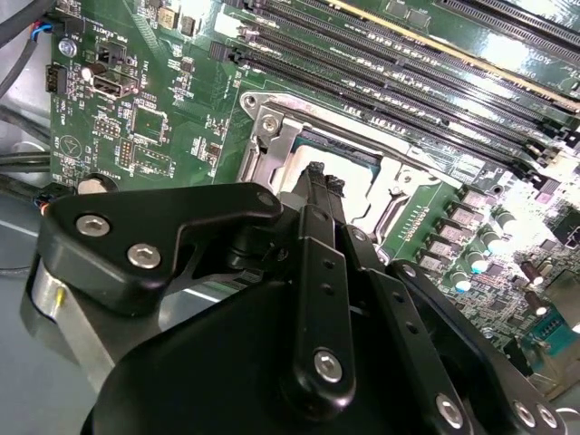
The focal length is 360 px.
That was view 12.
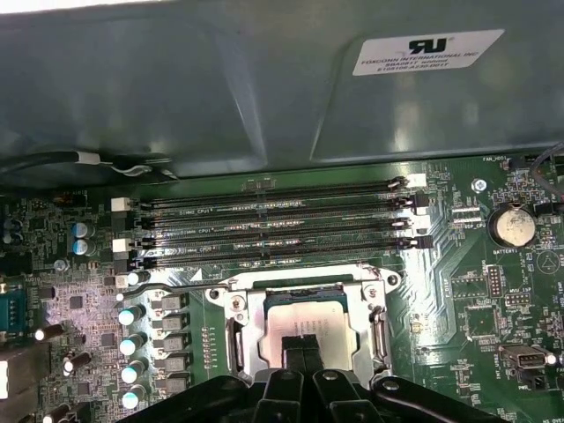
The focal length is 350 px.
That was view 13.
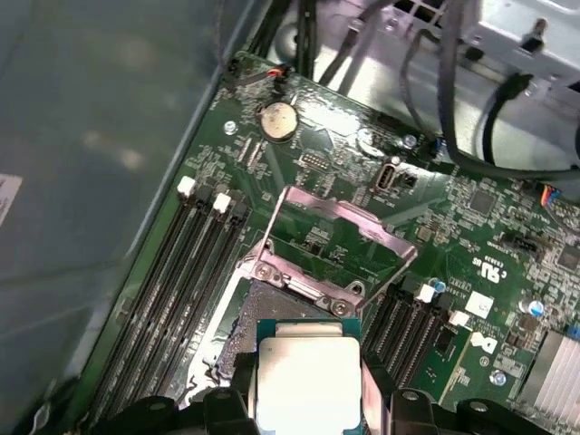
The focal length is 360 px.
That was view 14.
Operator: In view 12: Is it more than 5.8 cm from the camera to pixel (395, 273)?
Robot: yep
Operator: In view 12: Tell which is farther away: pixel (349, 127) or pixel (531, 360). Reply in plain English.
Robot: Pixel (531, 360), by depth.
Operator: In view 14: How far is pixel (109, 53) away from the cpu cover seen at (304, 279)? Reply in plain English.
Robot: Around 13.0 cm.
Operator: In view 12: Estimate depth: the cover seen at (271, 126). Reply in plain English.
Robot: The cover seen at (271, 126) sits about 16.7 cm away.
